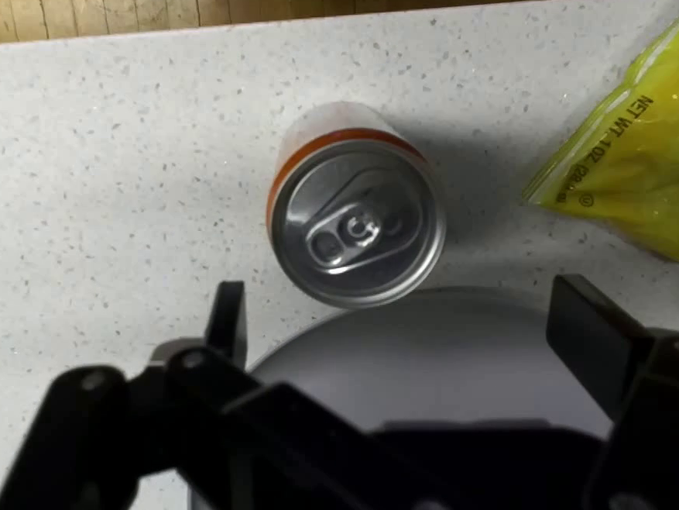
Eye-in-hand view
### The round grey plate or the lid @ (x=357, y=232), which one's closer?
The lid, by the look of it.

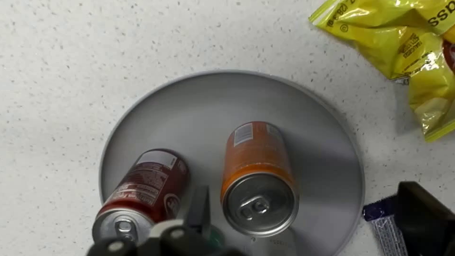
### The round grey plate or the red can @ (x=142, y=203), which one's closer?
The red can, by the look of it.

